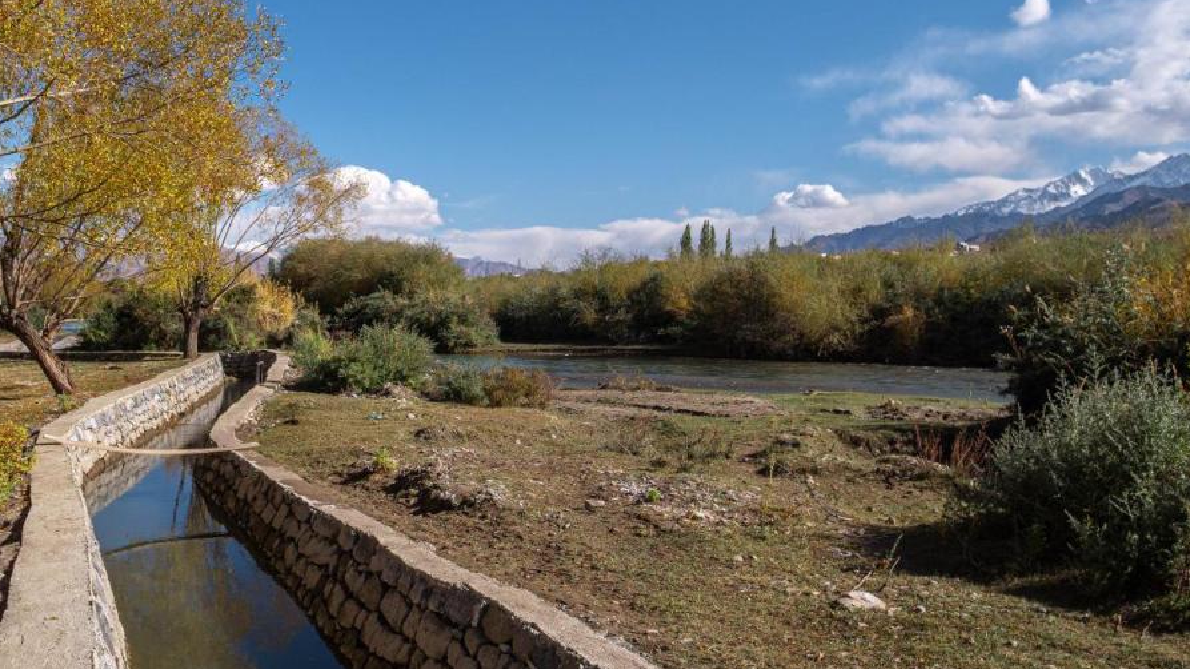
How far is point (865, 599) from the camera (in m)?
5.301
